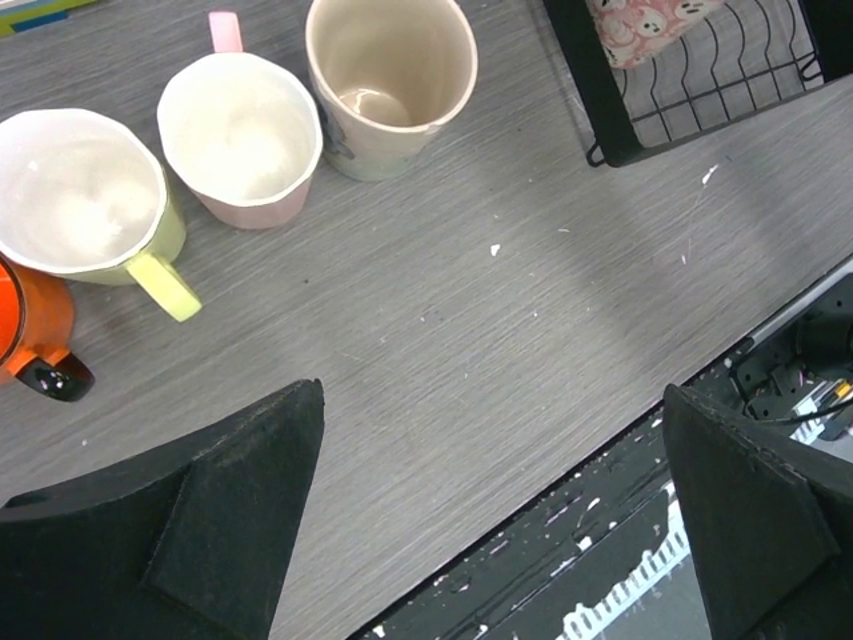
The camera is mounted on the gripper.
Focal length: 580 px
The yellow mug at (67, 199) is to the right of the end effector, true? no
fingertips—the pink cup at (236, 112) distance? 25.9 cm
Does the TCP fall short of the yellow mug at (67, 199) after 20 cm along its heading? no
